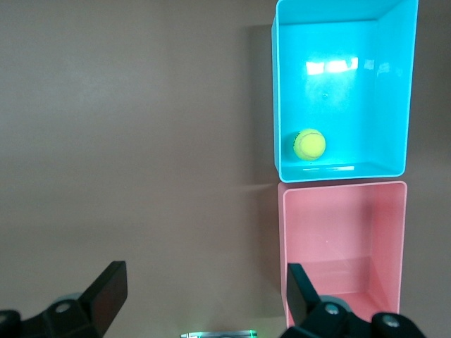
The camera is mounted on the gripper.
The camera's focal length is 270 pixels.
Measured from the fingertips, the tennis ball @ (309, 146) is 43.4 cm away.
